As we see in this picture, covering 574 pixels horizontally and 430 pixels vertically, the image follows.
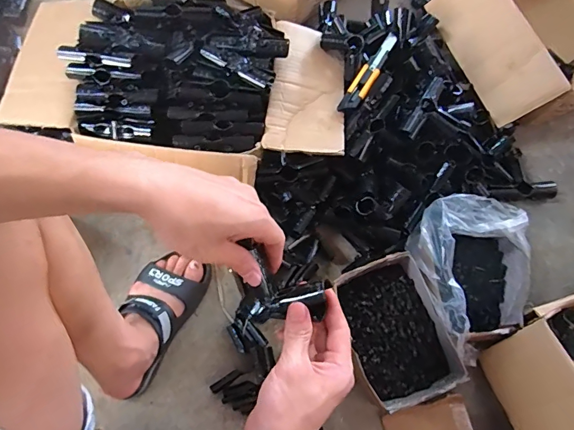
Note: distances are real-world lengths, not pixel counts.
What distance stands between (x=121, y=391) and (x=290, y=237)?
0.359 meters

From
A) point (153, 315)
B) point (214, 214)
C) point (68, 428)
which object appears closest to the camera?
point (214, 214)

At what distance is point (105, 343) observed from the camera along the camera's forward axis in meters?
0.538

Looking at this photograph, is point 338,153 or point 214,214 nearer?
point 214,214

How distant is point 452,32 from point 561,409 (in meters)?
0.694

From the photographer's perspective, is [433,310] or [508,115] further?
[508,115]

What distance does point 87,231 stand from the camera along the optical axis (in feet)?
2.514

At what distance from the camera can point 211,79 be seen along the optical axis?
68.1cm

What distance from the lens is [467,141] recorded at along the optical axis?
0.749m

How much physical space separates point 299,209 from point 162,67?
32.8 cm

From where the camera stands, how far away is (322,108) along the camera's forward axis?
0.728m

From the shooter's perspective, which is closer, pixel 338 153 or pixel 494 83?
pixel 338 153

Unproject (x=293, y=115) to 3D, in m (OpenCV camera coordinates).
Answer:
(0.011, -0.171, 0.711)

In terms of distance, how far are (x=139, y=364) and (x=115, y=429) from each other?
0.475ft

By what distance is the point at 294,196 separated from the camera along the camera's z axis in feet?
2.412

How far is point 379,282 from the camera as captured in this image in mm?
695

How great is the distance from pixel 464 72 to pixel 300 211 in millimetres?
446

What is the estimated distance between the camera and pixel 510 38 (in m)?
0.792

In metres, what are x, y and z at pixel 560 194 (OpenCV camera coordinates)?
(0.546, -0.041, 0.832)

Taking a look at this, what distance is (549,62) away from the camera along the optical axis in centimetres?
75.7

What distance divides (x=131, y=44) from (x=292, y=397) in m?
0.596

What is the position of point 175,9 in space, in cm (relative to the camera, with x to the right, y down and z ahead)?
(-18.7, -34.6, 69.9)

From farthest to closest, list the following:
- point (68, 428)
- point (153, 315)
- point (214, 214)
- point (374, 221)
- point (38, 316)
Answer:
point (374, 221) > point (153, 315) > point (68, 428) > point (38, 316) > point (214, 214)
